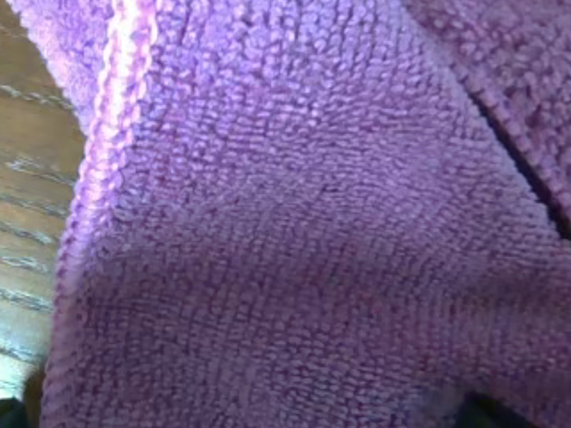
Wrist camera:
Question: Kindly provide the distance between the surface at (357,175) and the surface at (266,47). (Unit: m)
Answer: approx. 0.024 meters

Question: What distance separates the surface at (357,175) from the camera in m?
Answer: approx. 0.091 meters

Question: Depth to the surface at (2,66), please. (Unit: m)
Answer: approx. 0.092 meters

Question: What depth would a depth sensor at the camera report for the surface at (50,378) in m?
Answer: approx. 0.089 meters

